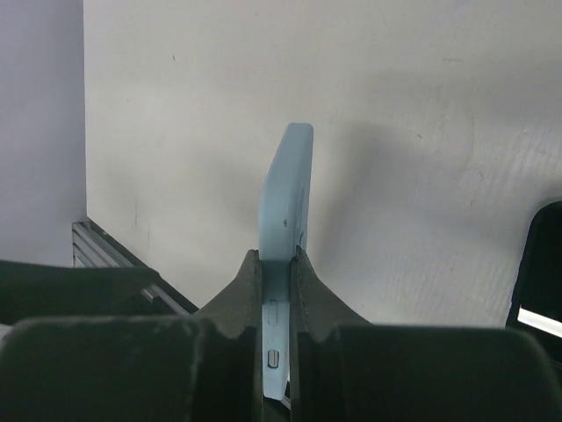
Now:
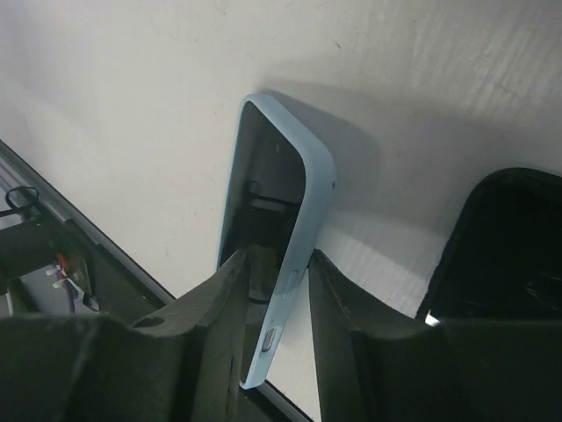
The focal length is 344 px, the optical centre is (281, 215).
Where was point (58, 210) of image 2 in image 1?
[149, 292]
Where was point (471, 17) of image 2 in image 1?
[510, 113]
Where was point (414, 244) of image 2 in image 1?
[492, 269]
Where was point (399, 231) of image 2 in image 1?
[479, 260]
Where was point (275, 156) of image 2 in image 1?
moved
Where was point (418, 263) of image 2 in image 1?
[498, 285]
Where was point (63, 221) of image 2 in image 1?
[151, 298]
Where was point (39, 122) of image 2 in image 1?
[150, 213]
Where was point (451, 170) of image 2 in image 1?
[514, 208]
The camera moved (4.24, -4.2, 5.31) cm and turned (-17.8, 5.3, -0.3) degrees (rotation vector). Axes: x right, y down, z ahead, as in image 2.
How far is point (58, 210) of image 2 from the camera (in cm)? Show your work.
In image 1: (149, 292)
Lens distortion: small
Corrected for the turn = (149, 292) rotated by (17.8, -5.3, 0.3) degrees = (114, 184)
Parallax in x = 114 - 58 = 56 px
Pixels from centre = 114 - 281 = -167 px
Depth = (focal length · move right - pixels from centre · move ahead) / parallax = (344 · 4.24 - (-167) · 5.31) / 56 = (1458.56 - (-886.77)) / 56 = 2345.33 / 56 = 41.9 cm
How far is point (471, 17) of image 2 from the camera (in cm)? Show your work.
In image 1: (510, 113)
Lens distortion: small
Corrected for the turn = (510, 113) rotated by (17.8, -5.3, 0.3) degrees = (498, -7)
Parallax in x = 498 - 471 = 27 px
Pixels from centre = 498 - 281 = 217 px
Depth = (focal length · move right - pixels from centre · move ahead) / parallax = (344 · 4.24 - 217 · 5.31) / 27 = (1458.56 - 1152.27) / 27 = 306.29 / 27 = 11.3 cm
